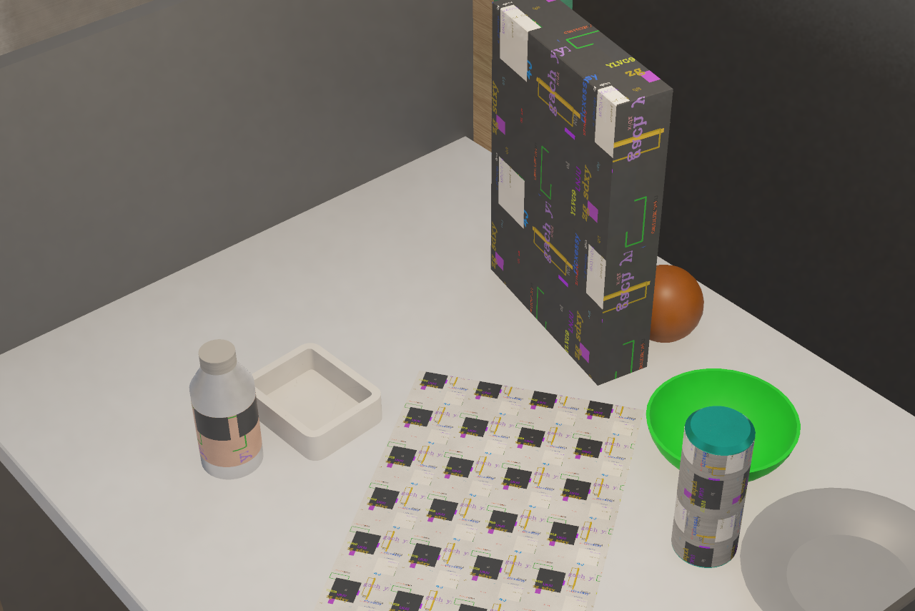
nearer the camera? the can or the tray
Looking at the can and the tray, the camera sits closer to the can.
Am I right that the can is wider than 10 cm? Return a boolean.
False
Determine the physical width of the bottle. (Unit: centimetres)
The physical width of the bottle comes out to 5 cm.
